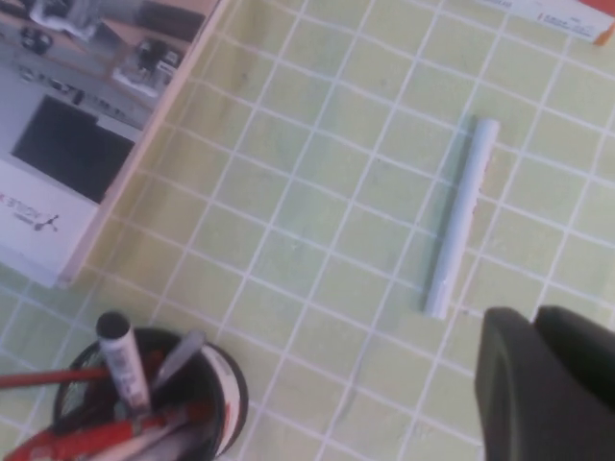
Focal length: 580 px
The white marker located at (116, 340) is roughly 1.5 cm across.
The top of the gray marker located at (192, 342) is 10.5 cm above the work surface.
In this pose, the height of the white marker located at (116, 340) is 13.2 cm.
